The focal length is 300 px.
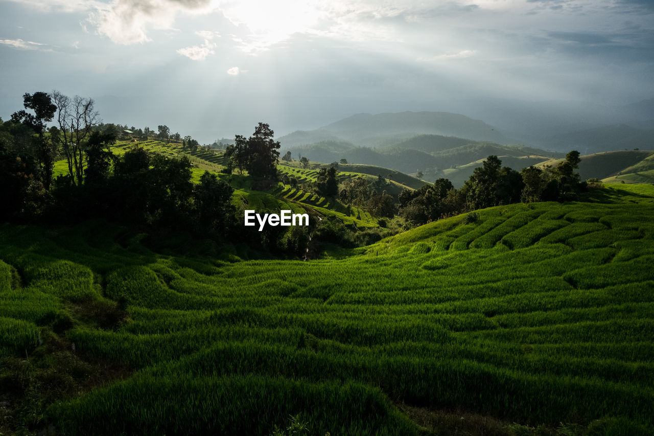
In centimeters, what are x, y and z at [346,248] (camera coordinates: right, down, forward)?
(298, 456, 4472)

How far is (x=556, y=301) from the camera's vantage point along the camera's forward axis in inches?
633

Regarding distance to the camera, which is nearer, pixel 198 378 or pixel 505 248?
pixel 198 378

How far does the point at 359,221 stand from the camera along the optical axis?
235 ft

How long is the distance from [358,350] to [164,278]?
14.8 m

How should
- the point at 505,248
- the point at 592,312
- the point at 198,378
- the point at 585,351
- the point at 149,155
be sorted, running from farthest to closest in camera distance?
the point at 149,155 → the point at 505,248 → the point at 592,312 → the point at 585,351 → the point at 198,378

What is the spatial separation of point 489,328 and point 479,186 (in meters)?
51.7

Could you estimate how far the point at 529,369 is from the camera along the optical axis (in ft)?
32.3

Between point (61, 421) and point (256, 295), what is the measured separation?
11538 millimetres

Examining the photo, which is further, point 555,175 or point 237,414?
point 555,175

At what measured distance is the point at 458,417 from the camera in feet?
23.7

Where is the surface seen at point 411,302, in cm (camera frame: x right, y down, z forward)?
(490, 494, 1723)

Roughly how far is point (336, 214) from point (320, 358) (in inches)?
2548

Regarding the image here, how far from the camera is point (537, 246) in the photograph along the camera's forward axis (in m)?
25.4

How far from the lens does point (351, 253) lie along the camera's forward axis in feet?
131

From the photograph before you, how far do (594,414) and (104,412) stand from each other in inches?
467

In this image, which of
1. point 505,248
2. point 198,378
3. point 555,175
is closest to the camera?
point 198,378

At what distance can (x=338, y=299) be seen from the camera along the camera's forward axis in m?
17.6

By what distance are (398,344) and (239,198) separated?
44.0 meters

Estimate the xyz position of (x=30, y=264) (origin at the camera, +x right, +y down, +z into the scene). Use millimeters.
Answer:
(-17560, 2758, 17531)

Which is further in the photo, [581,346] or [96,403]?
[581,346]

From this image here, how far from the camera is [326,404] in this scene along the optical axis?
23.0 feet

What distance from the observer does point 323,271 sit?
2389cm
